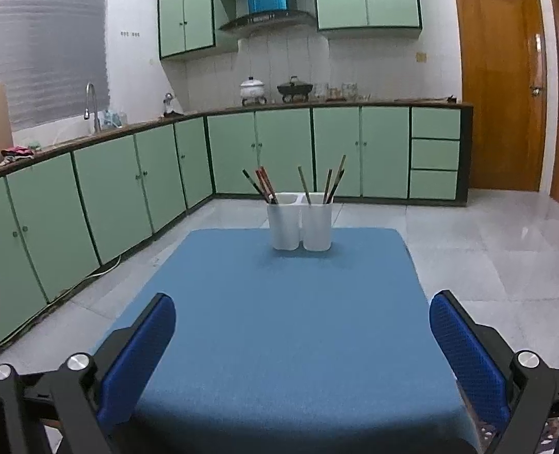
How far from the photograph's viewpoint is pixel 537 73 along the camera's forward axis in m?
1.85

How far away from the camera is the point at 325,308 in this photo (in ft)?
1.81

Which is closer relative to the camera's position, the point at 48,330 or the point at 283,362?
the point at 283,362

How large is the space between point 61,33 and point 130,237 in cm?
157.6

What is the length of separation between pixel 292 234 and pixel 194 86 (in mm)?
2894

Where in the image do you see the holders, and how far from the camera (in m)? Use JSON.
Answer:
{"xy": [301, 227], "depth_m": 0.744}

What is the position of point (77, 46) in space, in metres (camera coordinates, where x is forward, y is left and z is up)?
(1.708, 1.538, 1.286)

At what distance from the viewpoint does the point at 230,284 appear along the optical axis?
0.65m

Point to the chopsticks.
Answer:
[264, 185]

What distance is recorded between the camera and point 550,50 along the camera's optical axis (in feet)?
5.45

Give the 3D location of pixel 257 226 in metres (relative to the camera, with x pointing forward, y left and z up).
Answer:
(2.197, 0.155, 0.005)

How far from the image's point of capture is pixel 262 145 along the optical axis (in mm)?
2479

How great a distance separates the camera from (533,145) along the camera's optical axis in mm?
2129

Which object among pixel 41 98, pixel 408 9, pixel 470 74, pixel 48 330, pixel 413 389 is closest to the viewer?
pixel 413 389

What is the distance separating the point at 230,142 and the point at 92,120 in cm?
116.9

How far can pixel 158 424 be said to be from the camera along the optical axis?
0.37m

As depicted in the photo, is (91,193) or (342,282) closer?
(342,282)

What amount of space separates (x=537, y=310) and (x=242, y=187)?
233.3 centimetres

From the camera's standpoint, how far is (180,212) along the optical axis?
7.731 feet
